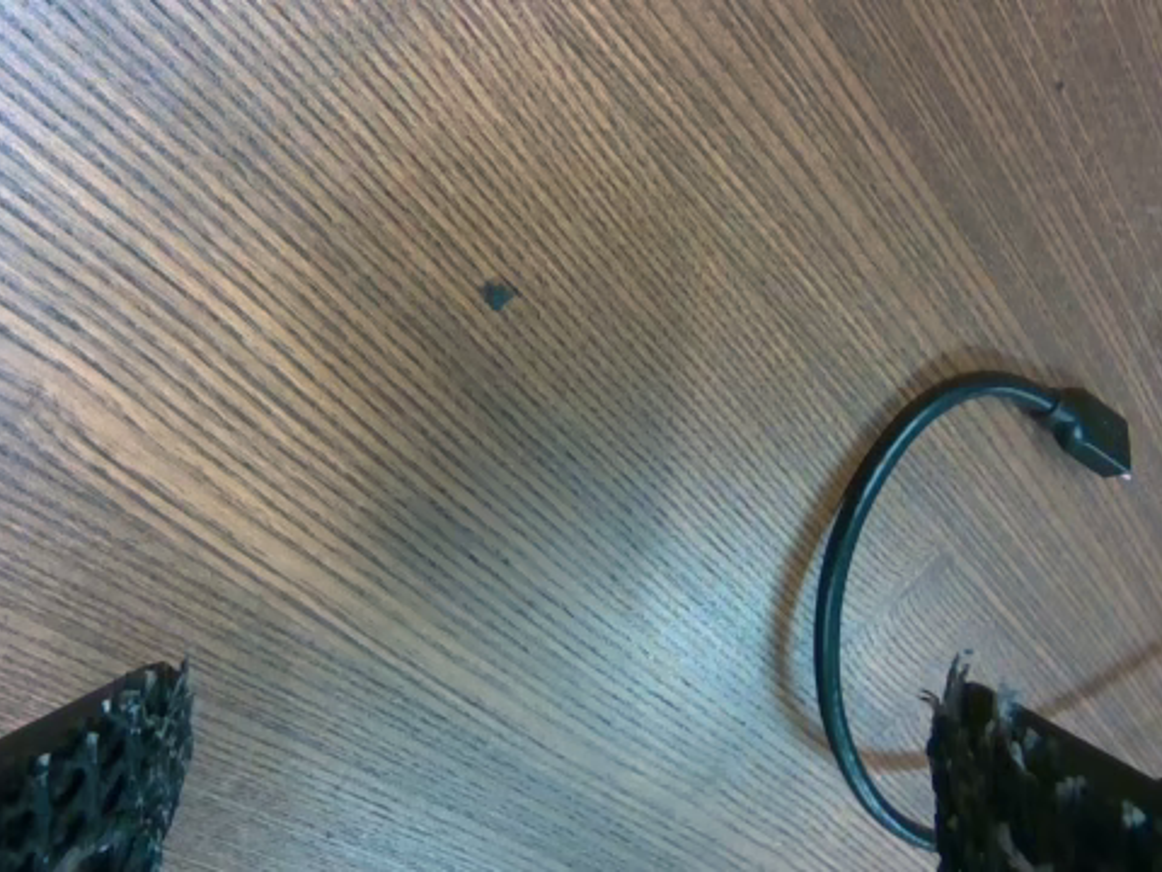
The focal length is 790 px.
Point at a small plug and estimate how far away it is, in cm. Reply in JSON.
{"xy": [1090, 432], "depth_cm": 18.5}
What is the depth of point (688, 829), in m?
0.20
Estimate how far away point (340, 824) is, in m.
0.16
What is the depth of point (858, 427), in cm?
16.9
